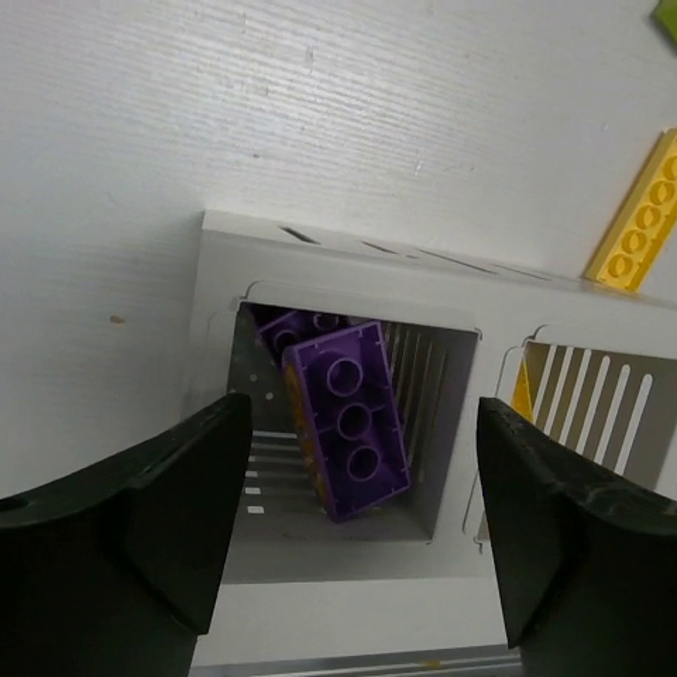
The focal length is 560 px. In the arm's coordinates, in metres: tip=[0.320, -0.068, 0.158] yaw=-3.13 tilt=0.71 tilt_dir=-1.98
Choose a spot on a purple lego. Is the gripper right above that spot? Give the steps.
Purple lego: at (337, 373)
Going straight down, the gripper lands at: (333, 373)
Offset right in the image ~ 0.002 m
Offset up in the image ~ -0.001 m
Image right, in the arm's axes = (cos(yaw), sin(yaw)) = (cos(-3.13), sin(-3.13)) = (-1.000, -0.012)
Image up, in the arm's axes = (-sin(yaw), cos(yaw)) = (0.012, -1.000)
Move = offset right * image right + offset up * image up = 0.002 * (-1.000, -0.012) + (-0.001) * (0.012, -1.000) = (-0.002, 0.001) m
Target = tip + move = (0.320, -0.068) + (-0.002, 0.001) = (0.318, -0.067) m
Length of the move = sqrt((-0.002)**2 + 0.001**2) = 0.002 m
Lined up (within 0.02 m)? 0.002 < 0.02, so yes
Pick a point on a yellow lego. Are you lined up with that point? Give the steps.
Yellow lego: at (676, 168)
Going straight down, the gripper lands at: (333, 373)
Offset right in the image ~ 0.232 m
Offset up in the image ~ 0.074 m
Image right, in the arm's axes = (cos(yaw), sin(yaw)) = (cos(-3.13), sin(-3.13)) = (-1.000, -0.012)
Image up, in the arm's axes = (-sin(yaw), cos(yaw)) = (0.012, -1.000)
Move = offset right * image right + offset up * image up = 0.232 * (-1.000, -0.012) + 0.074 * (0.012, -1.000) = (-0.231, -0.077) m
Target = tip + move = (0.320, -0.068) + (-0.231, -0.077) = (0.089, -0.145) m
Length of the move = sqrt((-0.231)**2 + (-0.077)**2) = 0.243 m
Lined up (within 0.02 m)? 0.243 >= 0.02, so no
